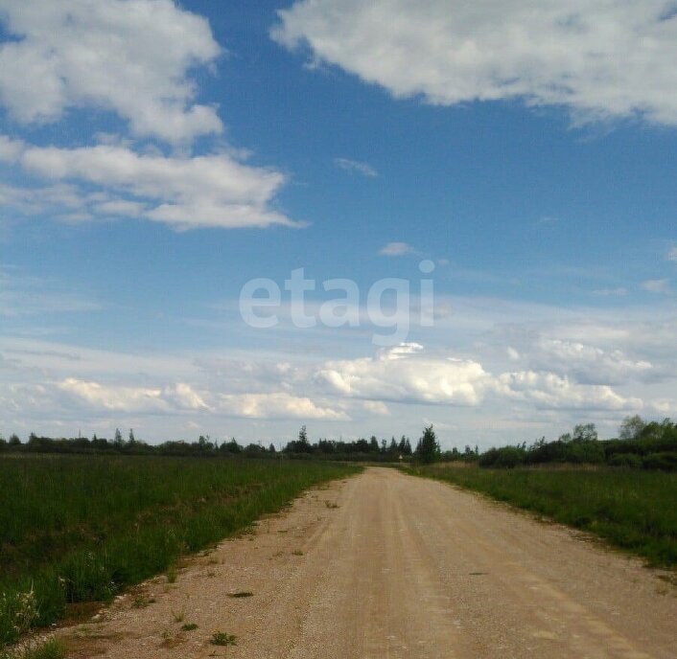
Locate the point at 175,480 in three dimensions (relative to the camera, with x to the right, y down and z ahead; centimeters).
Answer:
(-540, 502, 2270)

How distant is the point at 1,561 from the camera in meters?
13.5

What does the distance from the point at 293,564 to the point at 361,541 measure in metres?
2.69

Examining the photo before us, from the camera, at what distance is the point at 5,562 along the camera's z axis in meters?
13.6

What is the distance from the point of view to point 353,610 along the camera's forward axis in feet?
25.8

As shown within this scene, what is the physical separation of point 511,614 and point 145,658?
393 centimetres

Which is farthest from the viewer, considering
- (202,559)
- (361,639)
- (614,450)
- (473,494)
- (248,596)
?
(614,450)

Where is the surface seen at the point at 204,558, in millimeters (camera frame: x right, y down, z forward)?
(-2333, 4005, 11922)

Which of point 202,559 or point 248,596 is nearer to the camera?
point 248,596

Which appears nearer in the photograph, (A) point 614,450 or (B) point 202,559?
(B) point 202,559

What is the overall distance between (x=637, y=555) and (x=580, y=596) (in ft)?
15.1

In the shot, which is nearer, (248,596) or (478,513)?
(248,596)

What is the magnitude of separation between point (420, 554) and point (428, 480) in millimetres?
29615

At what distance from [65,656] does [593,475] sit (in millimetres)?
26063

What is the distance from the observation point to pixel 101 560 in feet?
32.6

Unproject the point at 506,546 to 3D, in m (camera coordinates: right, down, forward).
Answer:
(3.15, 4.06, 12.79)

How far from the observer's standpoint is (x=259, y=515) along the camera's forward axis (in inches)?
739

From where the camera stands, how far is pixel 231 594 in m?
8.94

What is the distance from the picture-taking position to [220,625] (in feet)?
24.2

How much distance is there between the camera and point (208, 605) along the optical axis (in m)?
8.30

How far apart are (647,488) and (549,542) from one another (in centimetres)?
881

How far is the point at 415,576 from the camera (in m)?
9.85

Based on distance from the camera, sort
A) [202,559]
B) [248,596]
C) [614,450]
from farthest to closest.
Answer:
[614,450]
[202,559]
[248,596]
